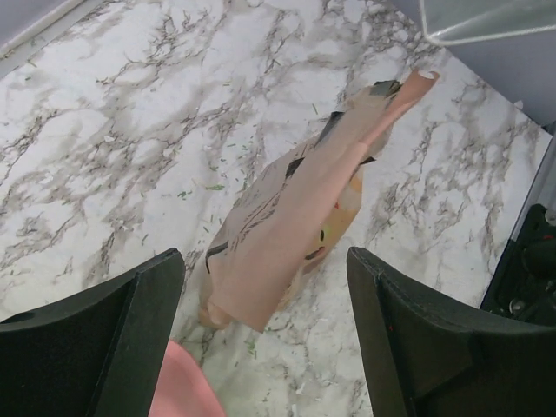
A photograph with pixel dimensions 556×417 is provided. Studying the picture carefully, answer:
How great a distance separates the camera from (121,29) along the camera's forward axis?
471mm

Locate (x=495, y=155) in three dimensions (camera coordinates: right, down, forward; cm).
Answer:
(37.2, -9.9, 58.6)

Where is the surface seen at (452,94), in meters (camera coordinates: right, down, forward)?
(0.301, -0.209, 0.595)

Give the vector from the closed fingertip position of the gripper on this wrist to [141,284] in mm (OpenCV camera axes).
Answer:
(-35, 3, -46)

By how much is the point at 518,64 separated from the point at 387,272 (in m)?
0.694

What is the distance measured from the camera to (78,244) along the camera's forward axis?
393 mm

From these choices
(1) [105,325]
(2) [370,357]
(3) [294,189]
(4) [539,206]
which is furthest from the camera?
(4) [539,206]

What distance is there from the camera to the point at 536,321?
504 millimetres

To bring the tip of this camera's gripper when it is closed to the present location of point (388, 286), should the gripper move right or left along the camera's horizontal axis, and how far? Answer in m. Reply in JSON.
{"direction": "right", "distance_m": 0.038}

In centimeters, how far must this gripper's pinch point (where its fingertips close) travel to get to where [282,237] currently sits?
2.4

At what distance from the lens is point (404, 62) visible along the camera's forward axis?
58.5 centimetres

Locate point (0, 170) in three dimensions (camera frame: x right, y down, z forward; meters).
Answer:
(-0.327, -0.049, 0.392)

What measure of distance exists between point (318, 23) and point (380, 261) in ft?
1.789

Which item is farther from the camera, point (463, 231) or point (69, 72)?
point (463, 231)

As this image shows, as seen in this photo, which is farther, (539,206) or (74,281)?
(539,206)

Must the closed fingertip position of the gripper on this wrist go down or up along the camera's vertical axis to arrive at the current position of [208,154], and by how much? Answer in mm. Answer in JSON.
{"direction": "up", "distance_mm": 98}

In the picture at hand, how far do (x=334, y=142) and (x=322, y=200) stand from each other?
4.4cm

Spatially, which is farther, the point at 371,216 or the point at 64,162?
the point at 371,216

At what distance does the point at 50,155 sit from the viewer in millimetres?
409

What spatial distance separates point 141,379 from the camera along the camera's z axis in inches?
4.04

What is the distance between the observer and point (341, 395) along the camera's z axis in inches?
16.78

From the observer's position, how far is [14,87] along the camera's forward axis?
0.418 meters

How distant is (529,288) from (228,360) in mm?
468

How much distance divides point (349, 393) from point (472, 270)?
0.265m

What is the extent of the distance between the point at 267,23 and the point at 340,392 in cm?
54.5

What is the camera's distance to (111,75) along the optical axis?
1.484 ft

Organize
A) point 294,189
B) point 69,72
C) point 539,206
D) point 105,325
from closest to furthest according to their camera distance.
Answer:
point 105,325, point 294,189, point 69,72, point 539,206
